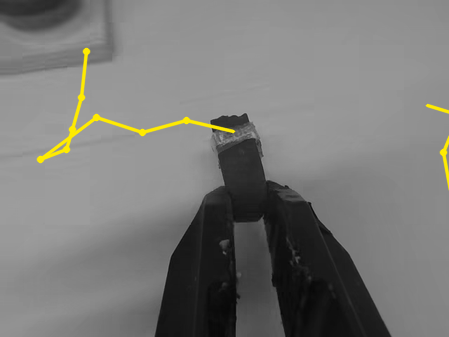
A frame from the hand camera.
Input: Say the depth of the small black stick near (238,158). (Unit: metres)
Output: Around 0.09 m.
